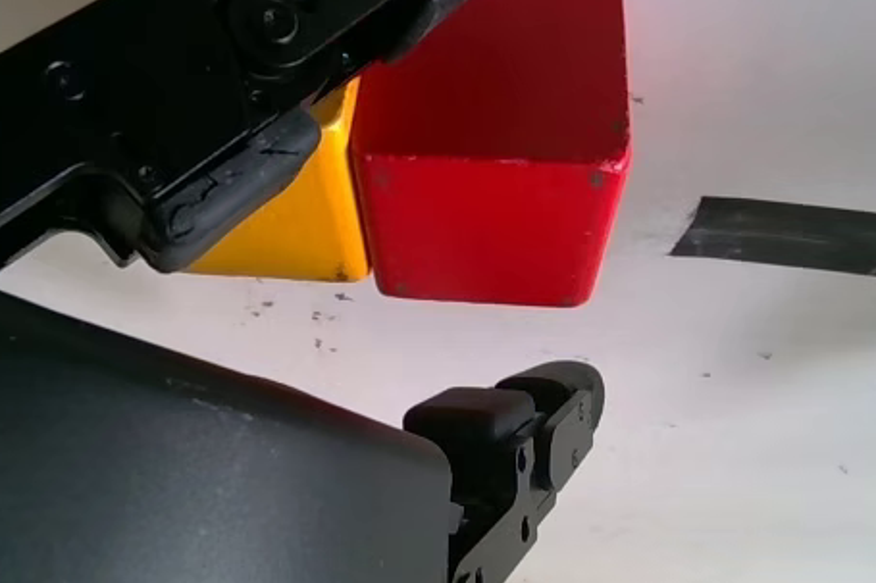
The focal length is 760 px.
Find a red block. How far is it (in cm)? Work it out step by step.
Position in the image: (497, 166)
Endpoints: (351, 142), (630, 142)
Size in pixels = 630 - 351 = 279 px
Actual size ≈ 4.7 cm
Depth = focal length · actual size / size in pixels = 760 · 4.7 / 279 = 12.8 cm
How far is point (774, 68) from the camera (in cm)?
16.2
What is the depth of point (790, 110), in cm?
17.1
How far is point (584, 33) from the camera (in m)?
0.142
